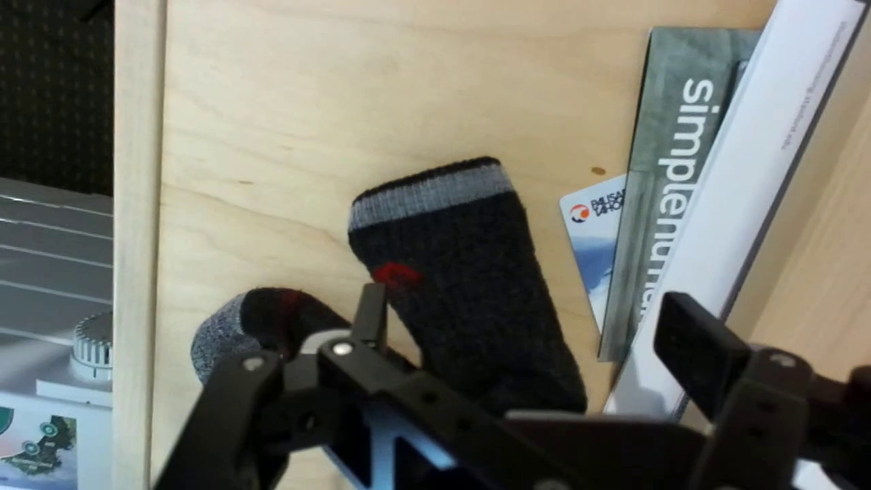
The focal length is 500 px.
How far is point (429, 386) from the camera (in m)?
0.095
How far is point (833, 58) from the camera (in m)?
0.206
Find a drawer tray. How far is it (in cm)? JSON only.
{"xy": [271, 135], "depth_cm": 21.7}
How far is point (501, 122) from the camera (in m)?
0.217
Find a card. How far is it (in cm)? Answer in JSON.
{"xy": [593, 232], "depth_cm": 23.4}
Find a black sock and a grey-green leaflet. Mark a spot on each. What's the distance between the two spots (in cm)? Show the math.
Black sock: at (476, 272), depth ≈ 20.4 cm
Grey-green leaflet: at (670, 135), depth ≈ 21.7 cm
Gap across the image ≈ 10.4 cm
Depth gap = 21.7 − 20.4 = 1.3 cm
Straight-line distance = √(gap across the image² + depth gap²) = √(10.4² + 1.3²) = 10.5 cm
